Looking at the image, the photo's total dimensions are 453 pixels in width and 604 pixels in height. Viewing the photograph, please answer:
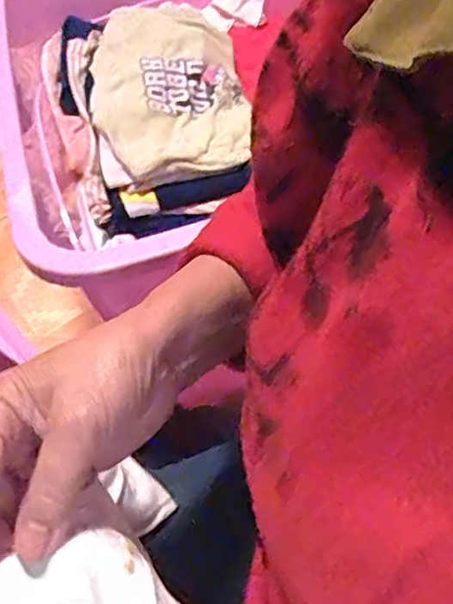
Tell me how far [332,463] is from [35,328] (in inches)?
38.84

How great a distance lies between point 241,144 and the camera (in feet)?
2.975

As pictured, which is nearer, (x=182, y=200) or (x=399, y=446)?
(x=399, y=446)

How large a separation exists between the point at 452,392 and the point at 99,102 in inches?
34.26

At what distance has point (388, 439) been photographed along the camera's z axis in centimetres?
19.8

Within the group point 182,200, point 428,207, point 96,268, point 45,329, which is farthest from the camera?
point 45,329

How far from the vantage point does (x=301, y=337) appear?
238 millimetres

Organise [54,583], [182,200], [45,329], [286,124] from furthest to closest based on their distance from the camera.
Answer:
1. [45,329]
2. [182,200]
3. [54,583]
4. [286,124]

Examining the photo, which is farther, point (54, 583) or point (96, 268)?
point (96, 268)

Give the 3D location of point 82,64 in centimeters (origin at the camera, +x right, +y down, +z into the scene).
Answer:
(-22.7, -37.3, 100.9)

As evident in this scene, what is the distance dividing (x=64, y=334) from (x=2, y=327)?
102 millimetres

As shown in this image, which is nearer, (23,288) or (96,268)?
(96,268)

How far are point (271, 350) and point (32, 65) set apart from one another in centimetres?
89.9

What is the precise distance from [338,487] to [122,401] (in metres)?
0.110

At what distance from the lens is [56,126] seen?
0.975m

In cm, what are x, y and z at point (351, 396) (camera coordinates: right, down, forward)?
(4.0, 3.0, 20.9)

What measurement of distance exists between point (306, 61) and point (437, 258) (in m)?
0.092

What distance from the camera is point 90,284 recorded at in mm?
535

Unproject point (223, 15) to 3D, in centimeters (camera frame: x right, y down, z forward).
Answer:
(-0.6, -51.3, 114.0)

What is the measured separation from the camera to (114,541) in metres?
0.287

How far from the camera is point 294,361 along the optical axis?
23.9 cm

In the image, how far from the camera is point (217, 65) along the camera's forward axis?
1038 mm

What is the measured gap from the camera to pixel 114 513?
0.396 meters
